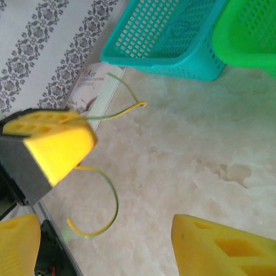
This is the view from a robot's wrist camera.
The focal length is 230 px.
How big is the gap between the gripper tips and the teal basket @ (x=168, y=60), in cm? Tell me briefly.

The teal basket @ (x=168, y=60) sits 27.3 centimetres from the gripper's fingertips.

